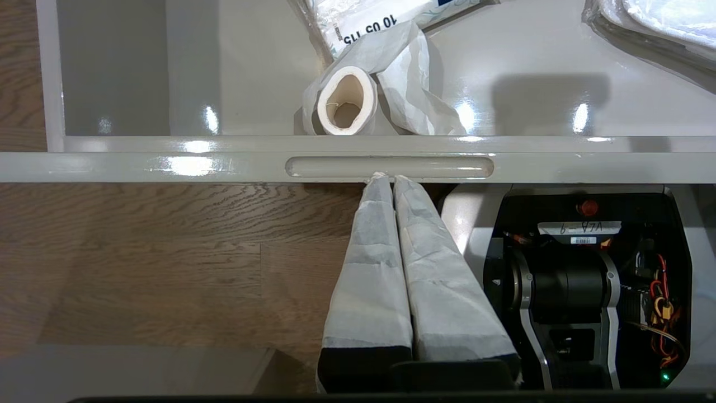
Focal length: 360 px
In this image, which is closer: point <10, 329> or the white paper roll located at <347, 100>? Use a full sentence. Of point <10, 329> and the white paper roll located at <347, 100>, the one in front from the camera's view is the white paper roll located at <347, 100>.
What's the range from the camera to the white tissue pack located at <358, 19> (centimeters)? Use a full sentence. The camera sees the white tissue pack located at <358, 19> at a depth of 37.5 cm.
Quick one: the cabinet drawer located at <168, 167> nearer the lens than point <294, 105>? Yes
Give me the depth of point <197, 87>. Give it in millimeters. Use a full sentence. Point <197, 87> is at a depth of 422 mm.
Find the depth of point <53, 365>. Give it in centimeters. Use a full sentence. The distance between the lens and point <53, 365> is 81.1 cm.
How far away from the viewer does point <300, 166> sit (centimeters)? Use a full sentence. The distance between the lens and point <300, 166> is 22.4 cm.
